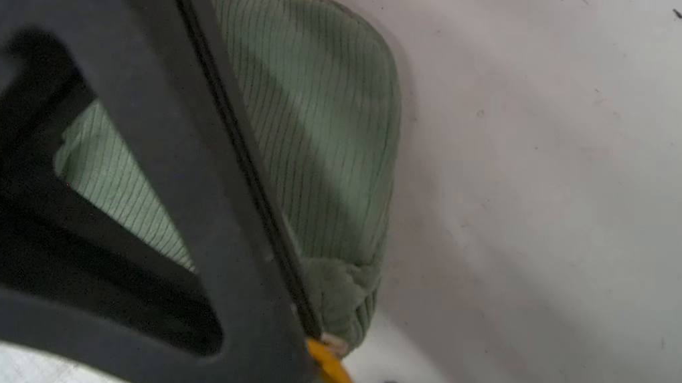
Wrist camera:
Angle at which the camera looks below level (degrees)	76
